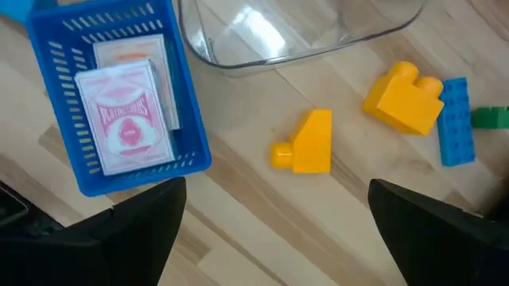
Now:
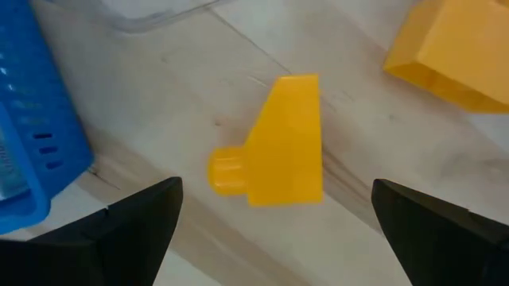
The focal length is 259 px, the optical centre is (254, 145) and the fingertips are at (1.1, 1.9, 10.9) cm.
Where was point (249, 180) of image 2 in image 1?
[294, 160]
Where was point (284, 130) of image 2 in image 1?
[314, 136]
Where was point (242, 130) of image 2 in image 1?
[286, 135]
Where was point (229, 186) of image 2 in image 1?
[283, 163]
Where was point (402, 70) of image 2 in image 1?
[371, 110]
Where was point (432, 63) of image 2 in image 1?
[384, 109]
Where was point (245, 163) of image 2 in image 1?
[293, 152]
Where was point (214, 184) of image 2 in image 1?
[274, 162]
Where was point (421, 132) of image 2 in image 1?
[380, 142]
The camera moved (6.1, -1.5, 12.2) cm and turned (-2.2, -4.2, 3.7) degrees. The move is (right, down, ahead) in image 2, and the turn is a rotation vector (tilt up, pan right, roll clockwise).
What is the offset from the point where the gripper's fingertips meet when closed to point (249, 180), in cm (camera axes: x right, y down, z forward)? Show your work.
Same point in image 1: (294, 160)
Lens distortion: small
Corrected for the turn = (294, 160) rotated by (2.2, 4.2, -3.7) degrees = (314, 147)
Disparity in x = 314 − 249 = 65 px
Pixels from centre = 314 − 254 = 60 px
Depth = (focal length × move right − pixels from centre × move ahead) ÷ disparity = (259 × 6.1 − 60 × 12.2) ÷ 65 = (1579.9 − 732) ÷ 65 = 847.9 ÷ 65 = 13.0 cm
Right of the camera = (x − centre x) × depth ÷ focal length = (249 − 254) × 13.0 ÷ 259 = -0.3 cm
Down from the camera = (y − centre y) × depth ÷ focal length = (180 − 145) × 13.0 ÷ 259 = 1.8 cm
From the fingertips = (right, down, depth) − fingertips = (-0.3, 1.8, 13.0) − (1.1, 1.9, 10.9) = (-1.4, -0.1, 2.1) cm
Between the fingers? no
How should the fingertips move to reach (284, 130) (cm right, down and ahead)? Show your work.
Same point in image 1: (314, 136)
Lens distortion: small
Corrected for the turn = (314, 136) rotated by (2.2, 4.2, -3.7) degrees = (333, 121)
Disparity in x = 333 − 284 = 49 px
Pixels from centre = 333 − 254 = 79 px
Depth = (focal length × move right − pixels from centre × move ahead) ÷ disparity = (259 × 6.1 − 79 × 12.2) ÷ 49 = (1579.9 − 963.8) ÷ 49 = 616.1 ÷ 49 = 12.6 cm
Right of the camera = (x − centre x) × depth ÷ focal length = (284 − 254) × 12.6 ÷ 259 = 1.5 cm
Down from the camera = (y − centre y) × depth ÷ focal length = (130 − 145) × 12.6 ÷ 259 = -0.7 cm
From the fingertips = (right, down, depth) − fingertips = (1.5, -0.7, 12.6) − (1.1, 1.9, 10.9) = (0.4, -2.6, 1.7) cm
Between the fingers? no
